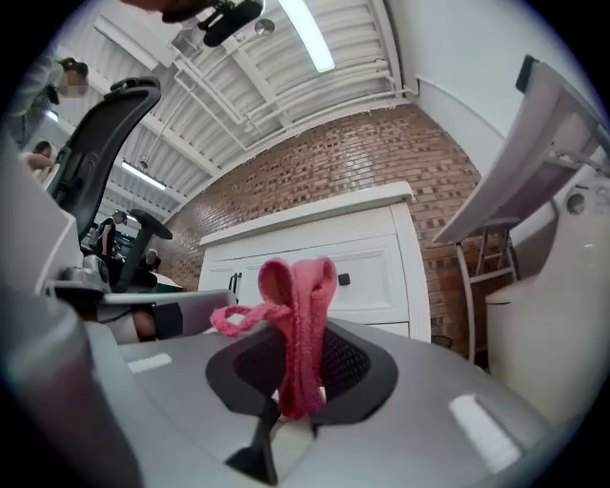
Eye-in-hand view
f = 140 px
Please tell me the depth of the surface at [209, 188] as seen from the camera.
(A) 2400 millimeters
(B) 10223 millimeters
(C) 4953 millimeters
A
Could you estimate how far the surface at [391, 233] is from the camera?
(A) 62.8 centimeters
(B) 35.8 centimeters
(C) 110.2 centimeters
B
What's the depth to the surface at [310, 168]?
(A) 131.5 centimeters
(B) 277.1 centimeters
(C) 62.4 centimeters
A
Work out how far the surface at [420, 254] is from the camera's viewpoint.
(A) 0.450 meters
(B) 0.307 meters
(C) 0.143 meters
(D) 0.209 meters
B
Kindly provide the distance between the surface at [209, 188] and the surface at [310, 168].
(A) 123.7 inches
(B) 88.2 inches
B
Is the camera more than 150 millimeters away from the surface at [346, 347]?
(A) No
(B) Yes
A
